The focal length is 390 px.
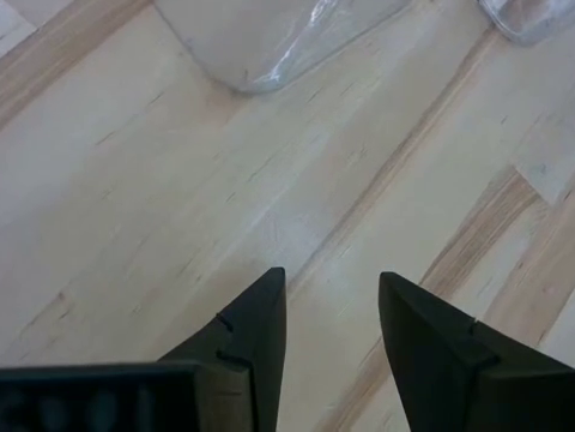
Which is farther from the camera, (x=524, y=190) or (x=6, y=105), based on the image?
(x=524, y=190)

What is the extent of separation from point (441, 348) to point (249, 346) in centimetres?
3.4

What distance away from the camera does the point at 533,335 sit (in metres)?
0.221

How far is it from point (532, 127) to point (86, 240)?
258 millimetres

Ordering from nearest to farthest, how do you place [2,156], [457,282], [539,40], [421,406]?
[421,406], [2,156], [457,282], [539,40]

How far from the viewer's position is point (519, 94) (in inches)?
9.26

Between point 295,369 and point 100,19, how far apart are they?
189 mm

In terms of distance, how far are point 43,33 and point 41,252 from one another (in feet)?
0.322

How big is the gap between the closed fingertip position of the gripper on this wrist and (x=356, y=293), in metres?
0.095

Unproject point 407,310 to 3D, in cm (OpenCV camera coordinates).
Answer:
(2.6, 2.0, 8.3)

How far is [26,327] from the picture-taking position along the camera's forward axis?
0.165 m

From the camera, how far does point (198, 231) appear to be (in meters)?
0.185

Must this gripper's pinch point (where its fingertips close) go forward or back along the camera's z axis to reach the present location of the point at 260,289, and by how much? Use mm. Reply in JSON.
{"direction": "back", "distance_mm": 18}

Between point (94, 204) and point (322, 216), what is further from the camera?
point (322, 216)

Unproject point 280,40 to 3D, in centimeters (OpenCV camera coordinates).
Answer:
(-0.3, -9.2, 20.3)

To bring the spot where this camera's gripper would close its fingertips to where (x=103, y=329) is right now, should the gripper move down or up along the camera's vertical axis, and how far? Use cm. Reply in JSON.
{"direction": "down", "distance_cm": 3.0}

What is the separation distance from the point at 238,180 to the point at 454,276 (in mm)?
130

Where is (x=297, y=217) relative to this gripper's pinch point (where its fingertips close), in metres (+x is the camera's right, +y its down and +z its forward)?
(-0.009, -0.019, 0.087)

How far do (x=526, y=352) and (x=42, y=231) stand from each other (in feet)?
0.596

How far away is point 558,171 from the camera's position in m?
0.237

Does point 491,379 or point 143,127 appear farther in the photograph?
point 143,127

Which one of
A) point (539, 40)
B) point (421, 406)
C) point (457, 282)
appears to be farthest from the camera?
point (539, 40)

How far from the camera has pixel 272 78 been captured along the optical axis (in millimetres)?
200

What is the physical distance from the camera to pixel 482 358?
61 millimetres

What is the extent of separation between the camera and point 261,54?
20.0cm

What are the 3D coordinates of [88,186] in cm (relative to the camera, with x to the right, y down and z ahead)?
(-8.9, -1.3, 17.6)

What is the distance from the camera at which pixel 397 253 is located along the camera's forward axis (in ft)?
0.676
